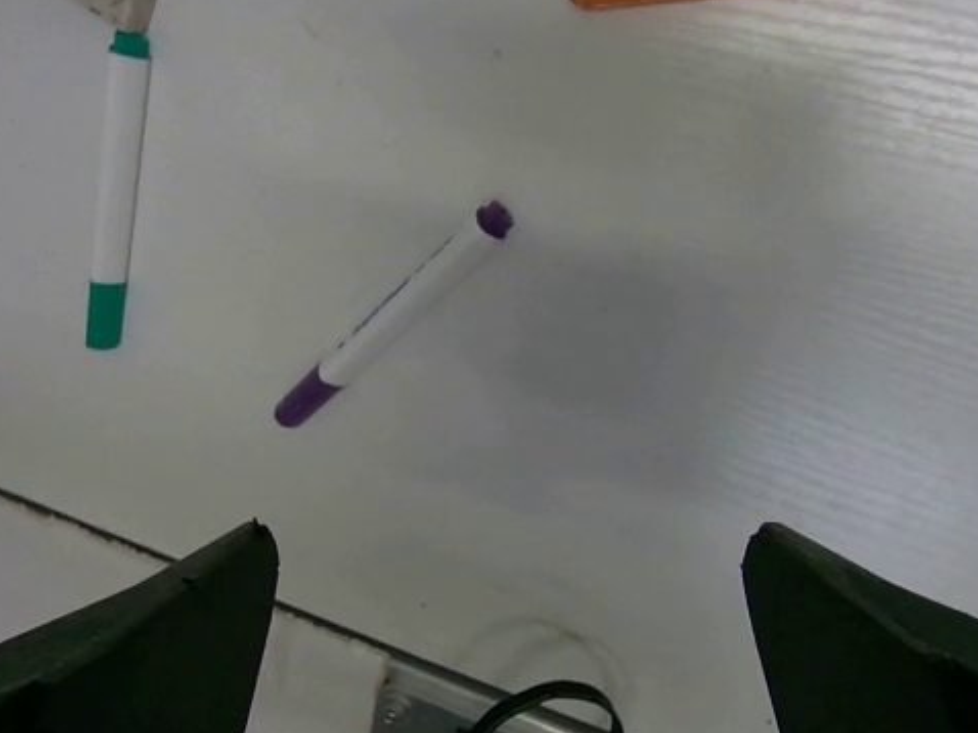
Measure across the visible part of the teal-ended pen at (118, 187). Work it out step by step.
Actual size ≈ 12.0 cm
Endpoints: (105, 348), (131, 33)
Size in pixels = √((131 - 105)² + (348 - 33)²) = 316 px
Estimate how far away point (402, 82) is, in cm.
25.8
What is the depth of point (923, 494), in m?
0.26
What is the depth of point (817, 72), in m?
0.22
